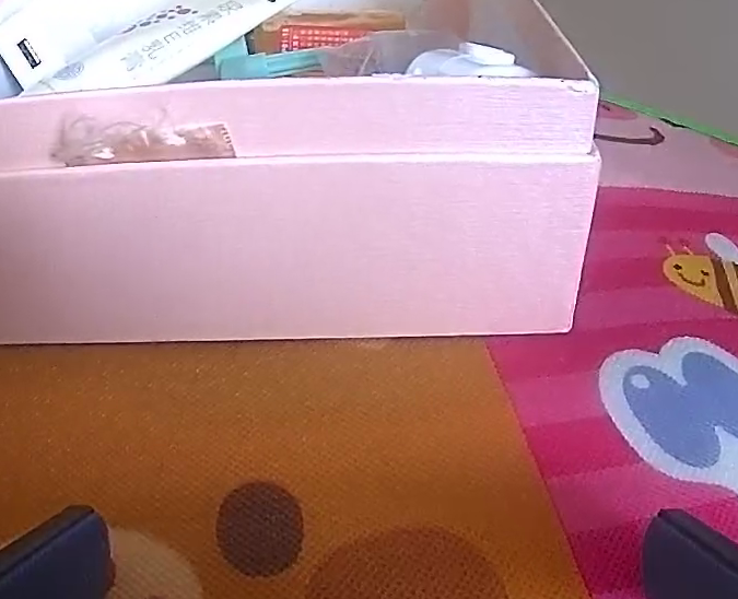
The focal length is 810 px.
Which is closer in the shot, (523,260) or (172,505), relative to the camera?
(172,505)

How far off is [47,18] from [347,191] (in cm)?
20.9

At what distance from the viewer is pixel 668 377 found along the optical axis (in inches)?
7.57

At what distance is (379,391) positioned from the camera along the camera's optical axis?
0.19 metres

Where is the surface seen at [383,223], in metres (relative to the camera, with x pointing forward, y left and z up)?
(0.183, -0.003, 0.017)

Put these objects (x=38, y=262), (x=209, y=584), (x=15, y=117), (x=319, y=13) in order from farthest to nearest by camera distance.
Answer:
(x=319, y=13) > (x=38, y=262) > (x=15, y=117) > (x=209, y=584)

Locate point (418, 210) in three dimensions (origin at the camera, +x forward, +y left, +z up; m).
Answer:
(0.181, -0.011, 0.020)

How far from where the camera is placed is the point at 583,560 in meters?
0.15

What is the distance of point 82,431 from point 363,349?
71mm

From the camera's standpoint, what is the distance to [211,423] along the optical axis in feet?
0.59

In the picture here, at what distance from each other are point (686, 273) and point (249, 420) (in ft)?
0.44

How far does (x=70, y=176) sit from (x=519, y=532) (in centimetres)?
12.4

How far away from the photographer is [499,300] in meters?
0.20

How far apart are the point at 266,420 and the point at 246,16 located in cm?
17.3

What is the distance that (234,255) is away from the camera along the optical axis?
187mm

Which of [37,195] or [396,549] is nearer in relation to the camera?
[396,549]

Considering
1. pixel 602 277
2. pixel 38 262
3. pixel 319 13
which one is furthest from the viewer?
pixel 319 13

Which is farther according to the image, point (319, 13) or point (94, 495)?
point (319, 13)

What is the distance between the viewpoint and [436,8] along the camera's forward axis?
338 millimetres

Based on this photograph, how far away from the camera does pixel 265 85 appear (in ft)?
0.54

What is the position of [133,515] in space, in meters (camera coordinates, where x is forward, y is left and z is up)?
(0.159, 0.049, -0.044)

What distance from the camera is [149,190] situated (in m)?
0.18

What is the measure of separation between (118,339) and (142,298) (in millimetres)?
15
